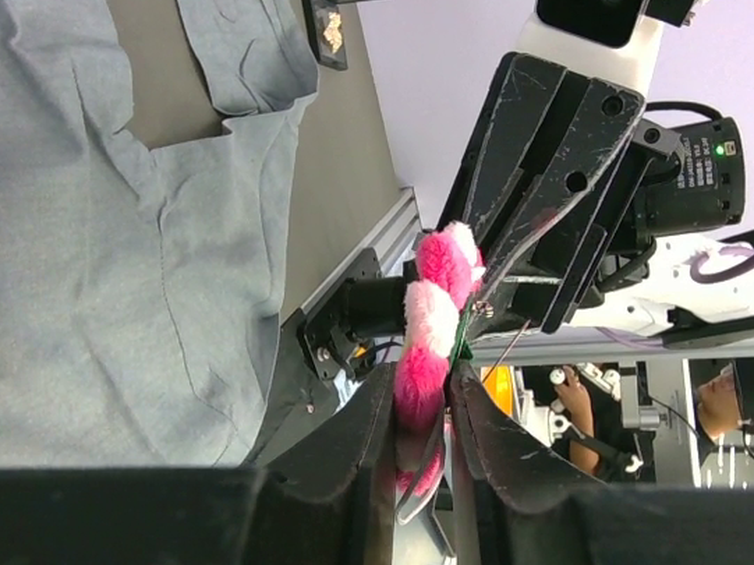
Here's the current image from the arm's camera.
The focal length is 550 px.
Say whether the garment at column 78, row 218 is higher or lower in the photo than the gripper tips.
higher
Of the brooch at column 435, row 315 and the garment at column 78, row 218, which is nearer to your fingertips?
the brooch
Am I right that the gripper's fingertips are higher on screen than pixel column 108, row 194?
no
